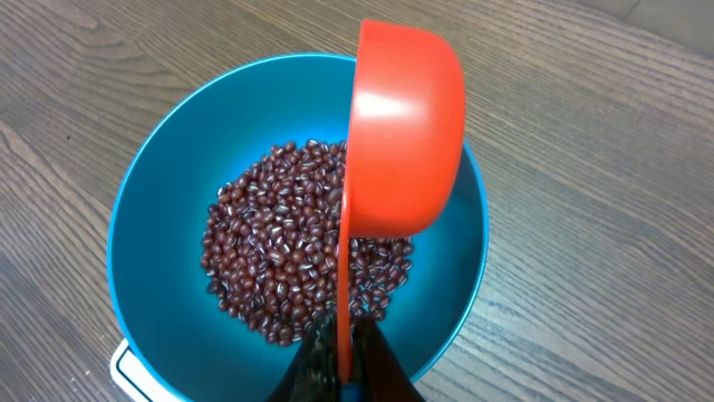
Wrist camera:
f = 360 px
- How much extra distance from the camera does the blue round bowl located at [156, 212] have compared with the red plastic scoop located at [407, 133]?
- 9.2 cm.
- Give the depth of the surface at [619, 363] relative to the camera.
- 21.4 cm.
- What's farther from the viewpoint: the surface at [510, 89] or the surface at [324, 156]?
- The surface at [510, 89].
